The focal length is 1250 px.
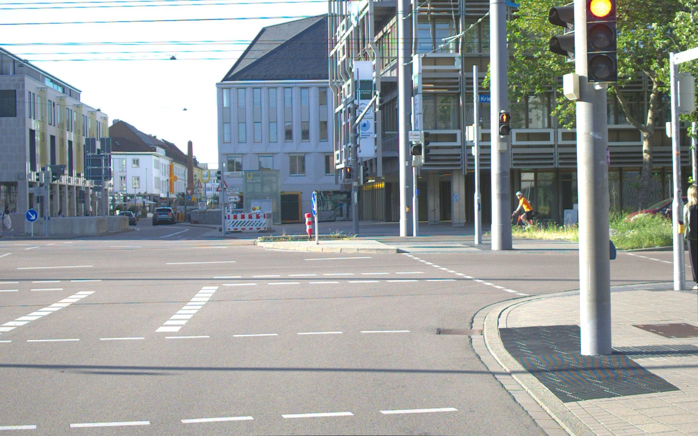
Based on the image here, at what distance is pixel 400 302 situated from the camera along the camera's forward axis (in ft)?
56.4

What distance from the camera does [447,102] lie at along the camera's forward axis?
6676 centimetres

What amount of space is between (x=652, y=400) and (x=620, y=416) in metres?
0.63

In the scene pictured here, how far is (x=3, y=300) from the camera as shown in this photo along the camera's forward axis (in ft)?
59.1

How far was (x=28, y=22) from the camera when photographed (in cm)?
3641

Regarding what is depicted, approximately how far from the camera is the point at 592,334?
13.2m

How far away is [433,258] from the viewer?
2666cm

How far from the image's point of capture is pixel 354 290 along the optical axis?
19.4 metres

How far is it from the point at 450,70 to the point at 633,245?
37.7m

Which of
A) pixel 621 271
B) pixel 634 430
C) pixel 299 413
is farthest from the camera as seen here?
pixel 621 271

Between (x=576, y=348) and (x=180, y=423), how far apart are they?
4.95 meters

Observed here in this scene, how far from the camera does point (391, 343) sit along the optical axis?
1270 centimetres

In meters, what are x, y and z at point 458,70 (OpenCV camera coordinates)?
(5.97, -7.63, 66.69)

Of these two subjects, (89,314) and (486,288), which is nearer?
(89,314)

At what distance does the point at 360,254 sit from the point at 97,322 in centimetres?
1370

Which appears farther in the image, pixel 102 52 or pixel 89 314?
pixel 102 52

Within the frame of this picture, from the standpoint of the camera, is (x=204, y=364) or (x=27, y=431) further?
(x=204, y=364)

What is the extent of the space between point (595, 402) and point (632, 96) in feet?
179

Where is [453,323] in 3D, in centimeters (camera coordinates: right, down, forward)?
(124, 127, 1449)

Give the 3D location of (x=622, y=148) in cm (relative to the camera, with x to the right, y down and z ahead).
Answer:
(1471, -348, 6653)

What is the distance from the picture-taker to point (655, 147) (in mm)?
62498

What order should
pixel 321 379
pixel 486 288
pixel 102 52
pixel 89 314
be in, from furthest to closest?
pixel 102 52 → pixel 486 288 → pixel 89 314 → pixel 321 379

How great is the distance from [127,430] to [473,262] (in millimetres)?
17846
